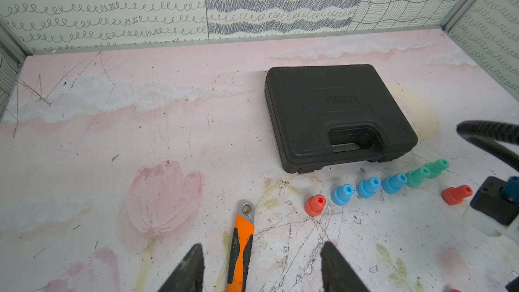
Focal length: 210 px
The gap between the jaw tips and the red cap seen at column 454, row 195 is about 16.7 inches.
With respect to the gripper tips, the lateral displacement of the black case seen at column 337, row 117 is 5.0 inches to the right.
The off-center distance of the orange-handled wrench seen at column 244, row 222 from the gripper centerline is 1.0 inches to the left.
Projected onto the approach axis, the distance from the fingertips to the orange-handled wrench seen at column 244, row 222 comes to 6.2 inches.
The black case seen at column 337, row 117 lies at roughly 14.1 inches from the camera.
